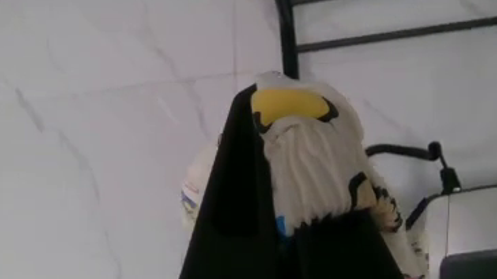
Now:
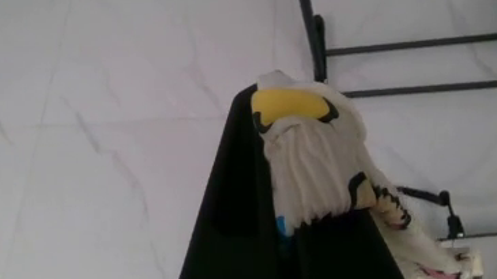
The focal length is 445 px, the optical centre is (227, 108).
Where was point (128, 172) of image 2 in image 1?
[76, 151]
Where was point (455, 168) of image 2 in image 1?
[438, 120]
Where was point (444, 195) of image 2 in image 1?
[434, 147]
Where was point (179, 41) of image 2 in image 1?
[127, 2]
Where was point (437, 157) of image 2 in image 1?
[422, 108]
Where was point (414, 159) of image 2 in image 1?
[397, 113]
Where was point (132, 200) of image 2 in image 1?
[81, 182]
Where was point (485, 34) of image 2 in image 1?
out of view
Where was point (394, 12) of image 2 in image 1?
out of view
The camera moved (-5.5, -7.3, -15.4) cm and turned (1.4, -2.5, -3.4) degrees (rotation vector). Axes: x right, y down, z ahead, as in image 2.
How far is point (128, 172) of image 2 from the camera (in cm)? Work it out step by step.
In image 1: (76, 151)
Lens distortion: small
With the camera's turn undone = (76, 151) rotated by (-1.4, 2.5, 3.4) degrees = (94, 153)
Parallax in x = 94 - 128 = -34 px
Pixels from centre = 94 - 227 = -133 px
Depth = (focal length * move right - pixels from centre * move ahead) / parallax = (445 * (-5.5) - (-133) * (-15.4)) / (-34) = (-2447.5 - 2048.2) / (-34) = -4495.7 / (-34) = 132.2 cm
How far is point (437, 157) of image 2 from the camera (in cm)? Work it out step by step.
In image 1: (422, 108)
Lens distortion: small
With the camera's turn undone = (422, 108) rotated by (-1.4, 2.5, 3.4) degrees = (445, 131)
Parallax in y = 131 - 157 = -26 px
Pixels from centre = 131 - 108 = 23 px
Depth = (focal length * move down - pixels from centre * move ahead) / parallax = (445 * (-7.3) - 23 * (-15.4)) / (-26) = (-3248.5 - (-354.2)) / (-26) = -2894.3 / (-26) = 111.3 cm
